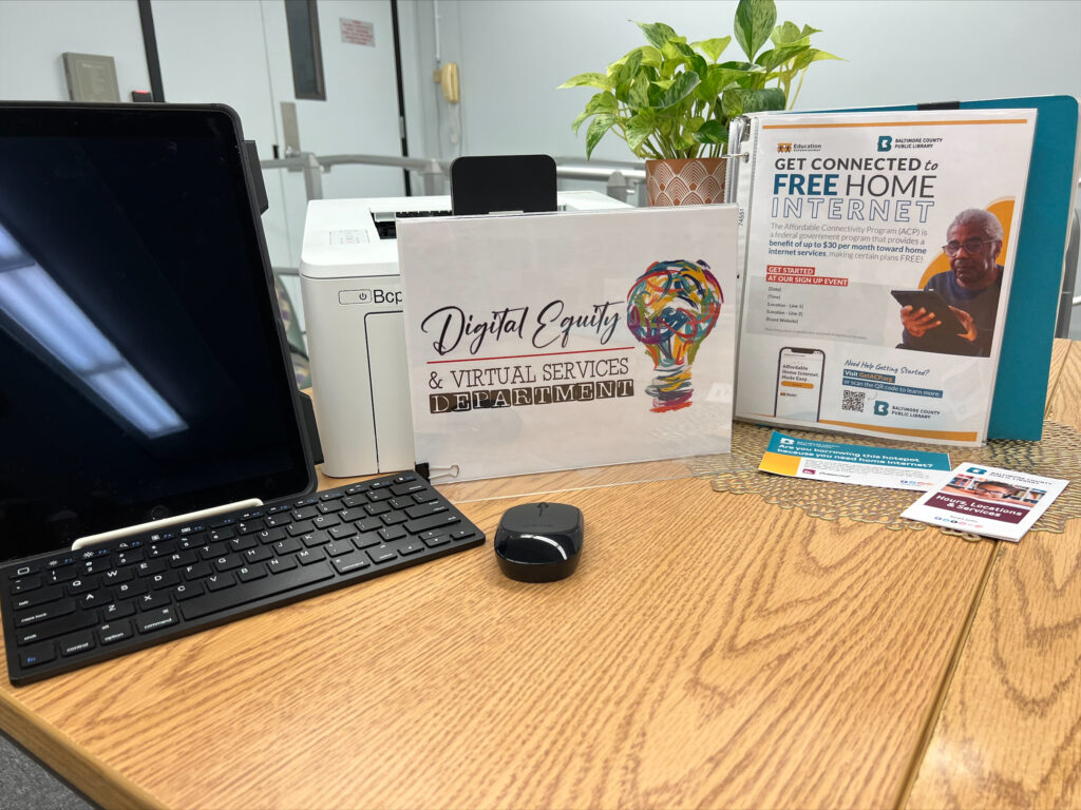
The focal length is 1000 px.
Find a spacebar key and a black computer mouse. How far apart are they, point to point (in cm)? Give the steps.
Spacebar key: pixel (255, 590), depth ≈ 66.5 cm
Black computer mouse: pixel (539, 541), depth ≈ 68.9 cm
Gap in the image plane ≈ 19.1 cm
Depth gap = 68.9 − 66.5 = 2.4 cm
Total distance = √(gap in the image plane² + depth gap²) = √(19.1² + 2.4²) = 19.3 cm
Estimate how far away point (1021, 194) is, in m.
0.83
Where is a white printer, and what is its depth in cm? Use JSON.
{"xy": [368, 327], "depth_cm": 80.8}
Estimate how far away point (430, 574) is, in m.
0.70
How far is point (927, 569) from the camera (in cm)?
70.0
